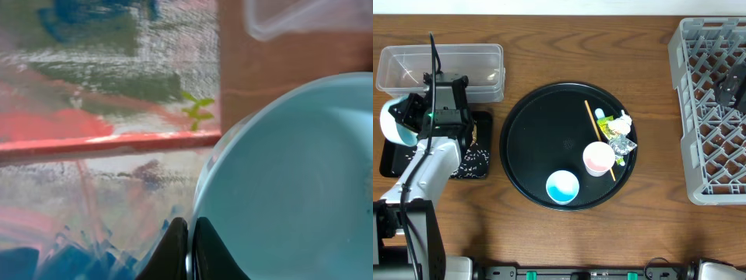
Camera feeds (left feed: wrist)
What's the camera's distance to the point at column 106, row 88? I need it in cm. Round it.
45
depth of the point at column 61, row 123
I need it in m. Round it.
0.43
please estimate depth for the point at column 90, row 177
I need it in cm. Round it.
46
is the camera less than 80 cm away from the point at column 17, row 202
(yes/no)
yes
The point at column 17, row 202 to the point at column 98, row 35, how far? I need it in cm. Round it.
31
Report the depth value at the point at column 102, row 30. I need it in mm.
430
